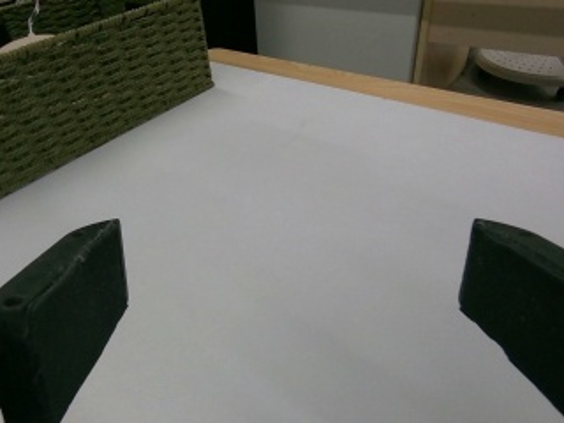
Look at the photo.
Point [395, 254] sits 27 cm from the camera.
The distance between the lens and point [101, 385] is 21 cm.
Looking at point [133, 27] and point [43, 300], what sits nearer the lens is point [43, 300].
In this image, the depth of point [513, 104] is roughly 46 cm.
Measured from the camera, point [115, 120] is 43 cm away.
